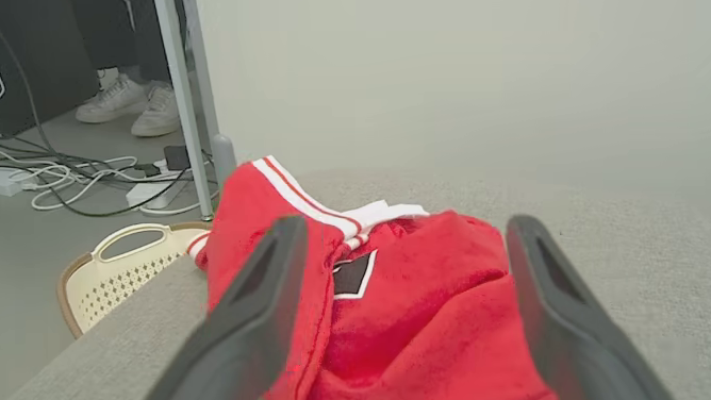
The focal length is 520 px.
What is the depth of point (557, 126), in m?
0.74
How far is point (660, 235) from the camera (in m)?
0.38
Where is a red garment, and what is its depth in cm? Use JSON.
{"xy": [411, 376], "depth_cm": 22.7}
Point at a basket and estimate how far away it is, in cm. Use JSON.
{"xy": [99, 280], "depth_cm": 76.7}
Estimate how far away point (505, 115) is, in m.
0.76
